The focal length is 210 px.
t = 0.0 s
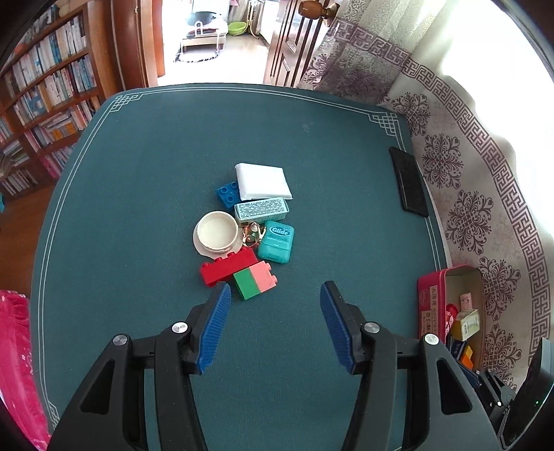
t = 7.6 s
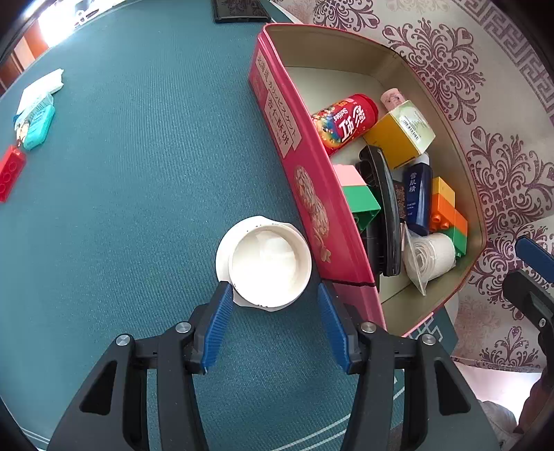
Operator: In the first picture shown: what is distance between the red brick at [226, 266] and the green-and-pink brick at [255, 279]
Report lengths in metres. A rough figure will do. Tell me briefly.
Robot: ~0.03 meters
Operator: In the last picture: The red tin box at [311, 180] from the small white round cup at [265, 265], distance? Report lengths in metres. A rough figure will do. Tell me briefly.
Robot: I'd say 0.05 meters.
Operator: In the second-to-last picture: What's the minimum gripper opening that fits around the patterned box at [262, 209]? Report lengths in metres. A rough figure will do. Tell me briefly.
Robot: My estimate is 0.03 meters.
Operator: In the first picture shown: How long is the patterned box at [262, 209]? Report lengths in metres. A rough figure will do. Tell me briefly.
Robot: Best guess, 0.07 meters.
